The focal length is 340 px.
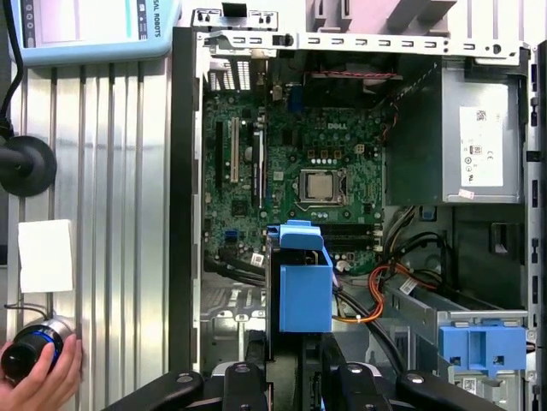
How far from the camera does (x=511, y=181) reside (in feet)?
1.077

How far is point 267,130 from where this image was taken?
46.2 cm

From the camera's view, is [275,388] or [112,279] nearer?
[275,388]

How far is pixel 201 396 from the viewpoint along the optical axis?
101 mm

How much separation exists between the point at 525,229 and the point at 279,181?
27.8 centimetres

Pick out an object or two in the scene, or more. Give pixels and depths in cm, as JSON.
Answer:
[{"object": "white card", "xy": [44, 255], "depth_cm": 45.6}]

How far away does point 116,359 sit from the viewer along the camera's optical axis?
1.515 feet

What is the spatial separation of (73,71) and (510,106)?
0.538 metres

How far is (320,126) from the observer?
463 millimetres

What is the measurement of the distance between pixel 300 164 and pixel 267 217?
8.5 centimetres

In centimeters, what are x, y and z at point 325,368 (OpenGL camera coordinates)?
(1.9, -5.7, -12.1)

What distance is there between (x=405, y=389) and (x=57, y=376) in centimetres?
47.0

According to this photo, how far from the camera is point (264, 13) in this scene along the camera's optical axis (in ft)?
1.157

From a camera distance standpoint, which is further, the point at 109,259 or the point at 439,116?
the point at 109,259

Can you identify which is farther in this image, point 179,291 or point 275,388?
point 179,291

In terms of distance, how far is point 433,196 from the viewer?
0.343m

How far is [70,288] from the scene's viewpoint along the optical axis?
0.458 m

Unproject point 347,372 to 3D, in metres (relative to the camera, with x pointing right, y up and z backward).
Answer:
(0.023, -0.051, -0.107)
